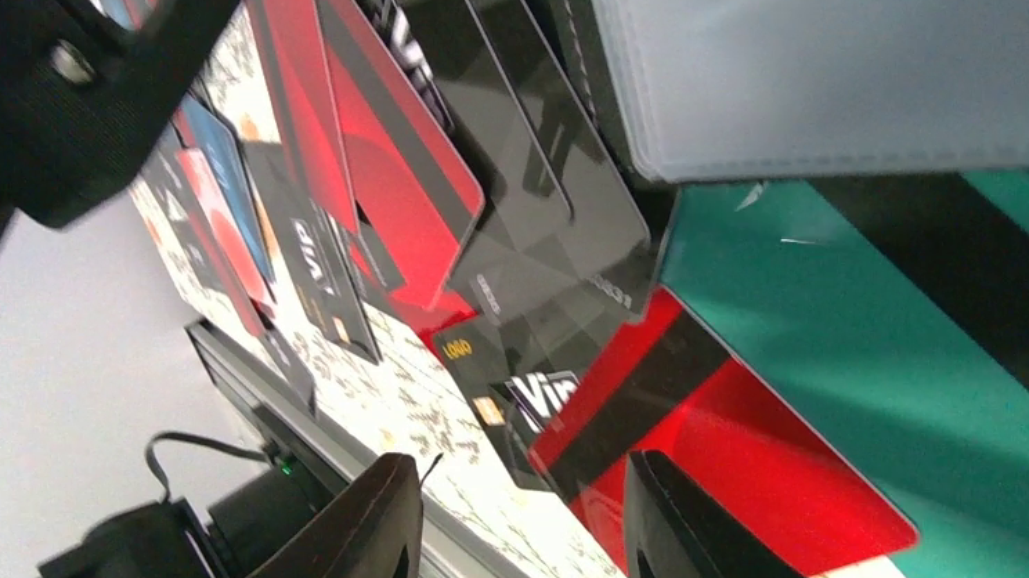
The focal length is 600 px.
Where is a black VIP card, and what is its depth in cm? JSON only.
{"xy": [302, 224], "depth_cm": 22.4}
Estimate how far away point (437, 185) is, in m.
0.137
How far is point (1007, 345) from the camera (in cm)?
6.6
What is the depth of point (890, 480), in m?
0.084
